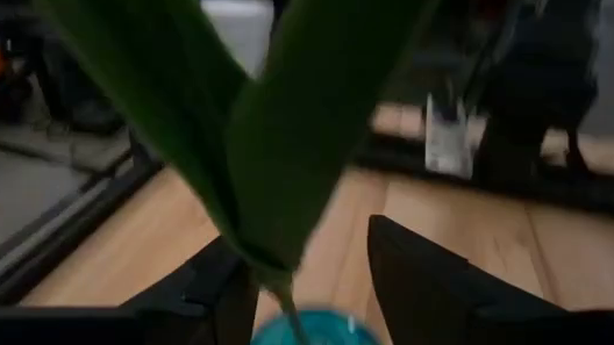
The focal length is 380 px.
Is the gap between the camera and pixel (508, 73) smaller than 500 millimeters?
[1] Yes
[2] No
[1] Yes
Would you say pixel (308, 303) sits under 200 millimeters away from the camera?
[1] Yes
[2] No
[2] No
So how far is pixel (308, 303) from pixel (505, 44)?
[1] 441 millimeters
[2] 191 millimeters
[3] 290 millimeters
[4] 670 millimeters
[3] 290 millimeters
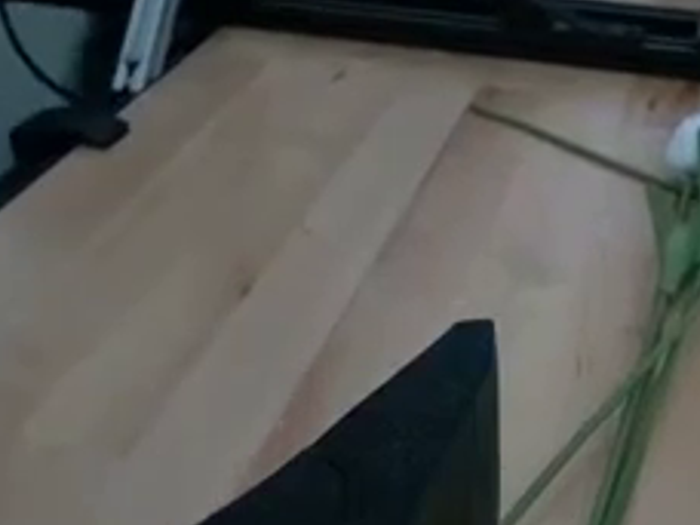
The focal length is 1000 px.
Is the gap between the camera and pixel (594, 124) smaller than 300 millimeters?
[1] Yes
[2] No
[2] No
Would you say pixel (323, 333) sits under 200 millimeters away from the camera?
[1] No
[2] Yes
[1] No
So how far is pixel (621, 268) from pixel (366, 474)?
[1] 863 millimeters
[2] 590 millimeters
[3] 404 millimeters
[3] 404 millimeters
